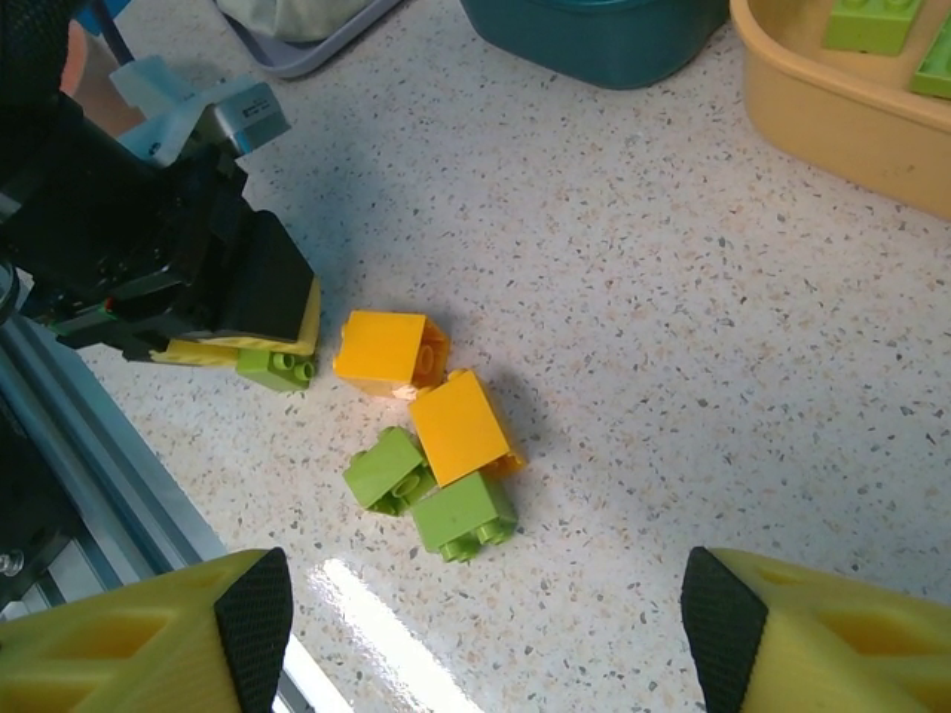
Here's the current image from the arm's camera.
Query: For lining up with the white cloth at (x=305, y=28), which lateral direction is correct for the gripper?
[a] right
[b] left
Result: b
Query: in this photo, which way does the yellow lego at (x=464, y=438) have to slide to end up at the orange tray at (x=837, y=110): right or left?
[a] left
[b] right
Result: b
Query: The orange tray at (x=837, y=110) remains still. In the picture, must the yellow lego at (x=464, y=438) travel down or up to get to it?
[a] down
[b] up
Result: b
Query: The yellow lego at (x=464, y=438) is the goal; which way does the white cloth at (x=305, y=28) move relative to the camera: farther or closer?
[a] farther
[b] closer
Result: b
